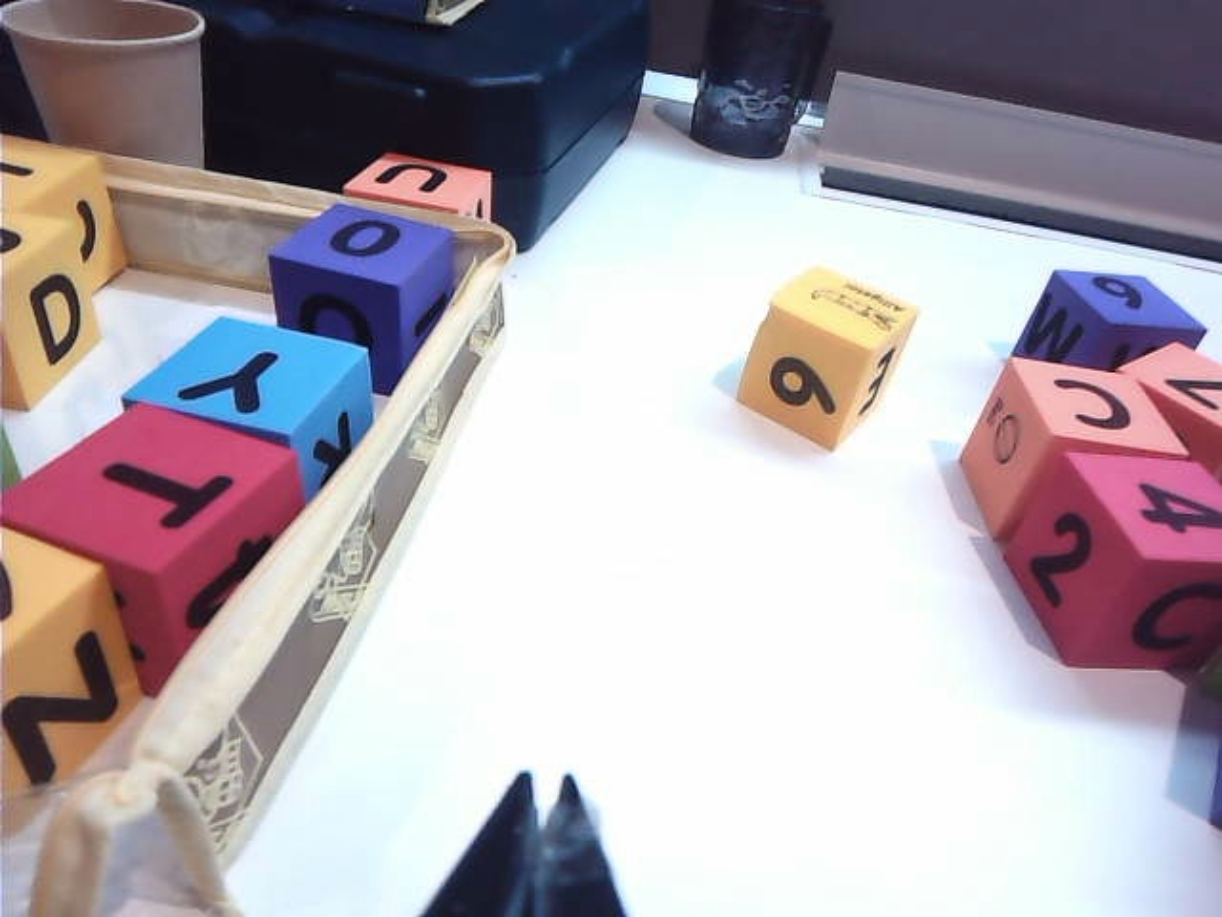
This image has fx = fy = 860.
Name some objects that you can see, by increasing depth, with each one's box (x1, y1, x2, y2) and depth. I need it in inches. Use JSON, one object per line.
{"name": "fabric storage tray", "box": [4, 157, 514, 915], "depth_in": 6.7}
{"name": "yellow letter cube", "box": [0, 529, 141, 797], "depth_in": 7.5}
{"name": "blue letter cube", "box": [124, 317, 372, 499], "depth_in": 9.9}
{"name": "yellow letter cube", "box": [0, 210, 99, 409], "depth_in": 12.1}
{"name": "blue letter cube", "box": [269, 204, 454, 394], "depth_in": 12.1}
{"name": "yellow letter cube", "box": [0, 136, 126, 292], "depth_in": 13.0}
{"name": "yellow letter cube", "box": [739, 267, 916, 449], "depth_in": 13.3}
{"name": "beige paper cup", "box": [0, 0, 204, 166], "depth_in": 13.9}
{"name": "blue letter cube", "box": [1012, 271, 1207, 371], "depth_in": 15.3}
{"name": "black plastic case", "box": [181, 0, 647, 250], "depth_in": 16.1}
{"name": "black cup", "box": [691, 0, 831, 159], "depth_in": 23.5}

